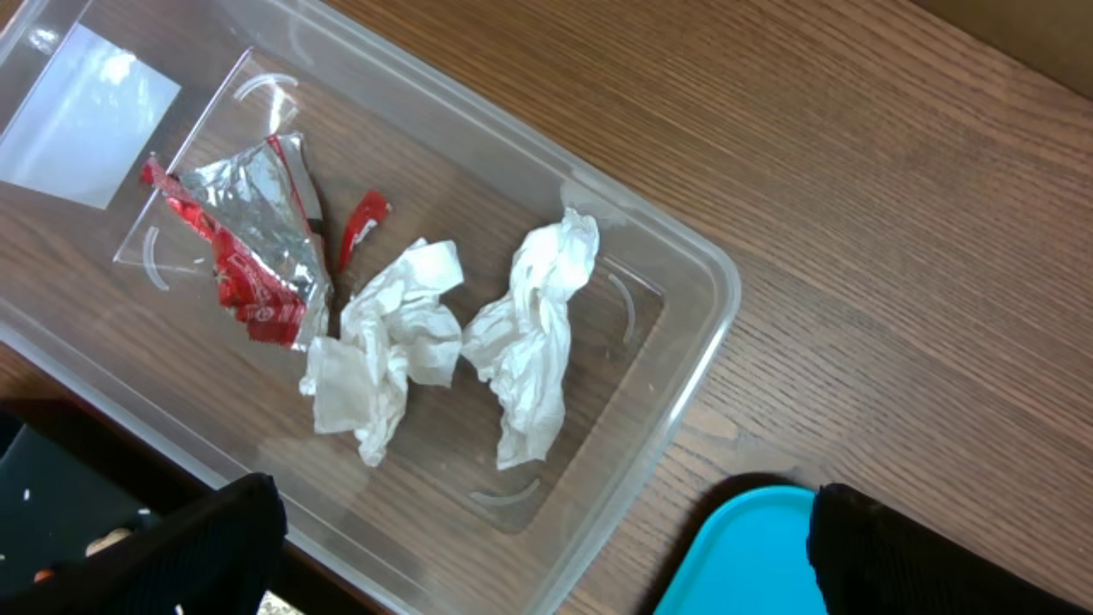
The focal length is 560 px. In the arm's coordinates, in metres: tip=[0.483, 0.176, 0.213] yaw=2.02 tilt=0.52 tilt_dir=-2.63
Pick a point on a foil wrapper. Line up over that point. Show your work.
Foil wrapper: pixel (245, 199)
Spot straight below the gripper: (560, 400)
Error right in the image ≈ -0.178 m
Error up in the image ≈ 0.108 m
Image right, in the arm's axes = (cos(yaw), sin(yaw)) = (cos(2.02), sin(2.02)) = (-0.434, 0.901)
Image up, in the arm's axes = (-sin(yaw), cos(yaw)) = (-0.901, -0.434)
Move = error right * image right + error up * image up = -0.178 * (-0.434, 0.901) + 0.108 * (-0.901, -0.434) = (-0.020, -0.207) m
Target = tip + move = (0.483, 0.176) + (-0.020, -0.207) = (0.463, -0.031) m
Distance to move = sqrt((-0.020)^2 + (-0.207)^2) = 0.208 m
Lined up to begin with (within 0.02 m)? 0.208 >= 0.02, so no
